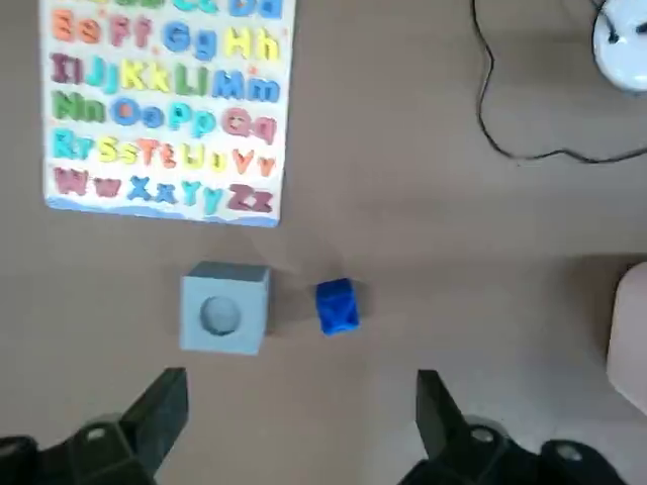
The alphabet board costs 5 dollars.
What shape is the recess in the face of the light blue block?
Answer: Round
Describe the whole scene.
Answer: A colourful alphabet board lies on a plain greyish-brown surface, with a light blue block and a smaller dark blue block below it. Black gripper fingers show at the bottom corners. A black cable, a round white object and a pale rounded object are on the right side.
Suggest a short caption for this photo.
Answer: Alphabet board and two blue blocks
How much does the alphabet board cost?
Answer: 5 dollars
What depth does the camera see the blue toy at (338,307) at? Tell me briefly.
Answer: Depth: 0.466 m.
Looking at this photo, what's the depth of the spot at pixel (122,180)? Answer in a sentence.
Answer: The camera is 0.500 m from the spot at pixel (122,180).
